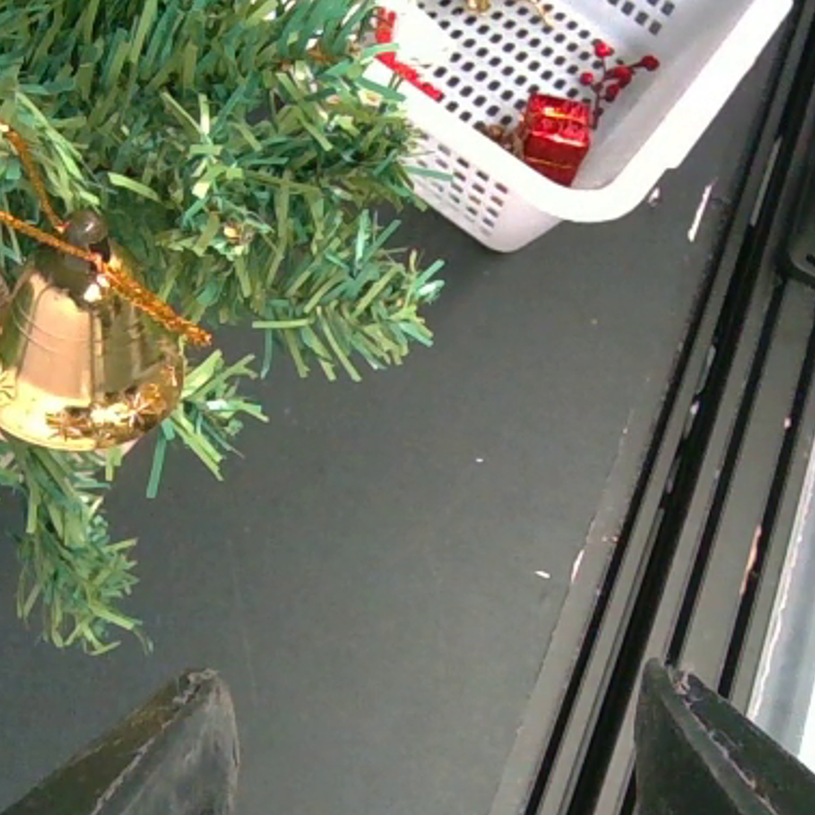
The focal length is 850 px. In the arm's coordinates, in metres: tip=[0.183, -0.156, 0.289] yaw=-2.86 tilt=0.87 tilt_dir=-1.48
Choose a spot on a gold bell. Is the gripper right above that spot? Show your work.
Gold bell: pixel (72, 369)
Where the gripper would land: (298, 766)
Error right in the image ≈ -0.055 m
Error up in the image ≈ 0.054 m
Image right, in the arm's axes = (cos(yaw), sin(yaw)) = (cos(-2.86), sin(-2.86)) = (-0.961, -0.278)
Image up, in the arm's axes = (-sin(yaw), cos(yaw)) = (0.278, -0.961)
Move = error right × image right + error up × image up = -0.055 × (-0.961, -0.278) + 0.054 × (0.278, -0.961) = (0.068, -0.037) m
New position = tip + move = (0.183, -0.156) + (0.068, -0.037) = (0.251, -0.193) m
Distance to move = √(0.068² + (-0.037)²) = 0.077 m
Lined up (within 0.02 m)? 0.077 ≥ 0.02, so no
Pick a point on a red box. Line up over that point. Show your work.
Red box: pixel (555, 128)
Where the gripper would land: (298, 766)
Error right in the image ≈ 0.107 m
Error up in the image ≈ 0.310 m
Image right, in the arm's axes = (cos(yaw), sin(yaw)) = (cos(-2.86), sin(-2.86)) = (-0.961, -0.278)
Image up, in the arm's axes = (-sin(yaw), cos(yaw)) = (0.278, -0.961)
Move = error right × image right + error up × image up = 0.107 × (-0.961, -0.278) + 0.310 × (0.278, -0.961) = (-0.017, -0.328) m
New position = tip + move = (0.183, -0.156) + (-0.017, -0.328) = (0.166, -0.484) m
Distance to move = √((-0.017)² + (-0.328)²) = 0.328 m
Lined up before the move (within 0.02 m)? 0.328 ≥ 0.02, so no
